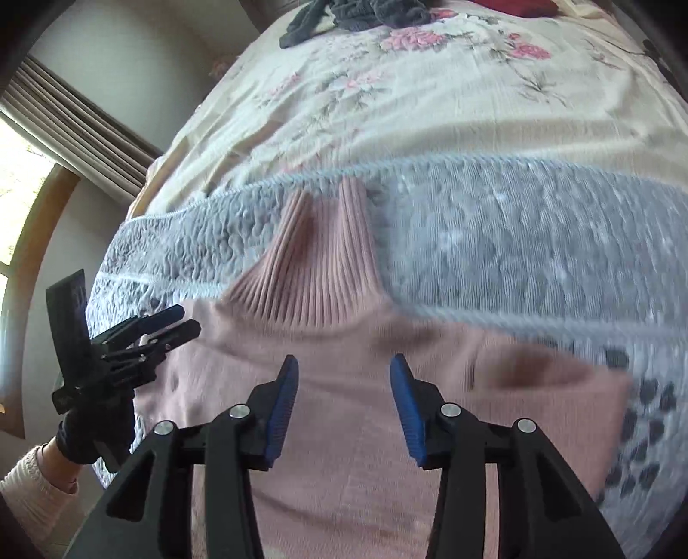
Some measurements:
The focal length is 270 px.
The spot at pixel 560,207 lies at roughly 15.5 centimeters from the camera.
Of the spot at pixel 238,360 and the spot at pixel 437,449, the camera is closer to the spot at pixel 437,449.
The Euclidean distance from the spot at pixel 461,281 to the spot at pixel 437,449 measures 15.1 centimeters.
From the lens, the spot at pixel 137,220 is about 50.4 centimeters away.
The spot at pixel 461,281 lies at roughly 19.0 centimeters from the camera.
Along the camera's viewing axis, the spot at pixel 494,201 is 19.2 centimeters out.
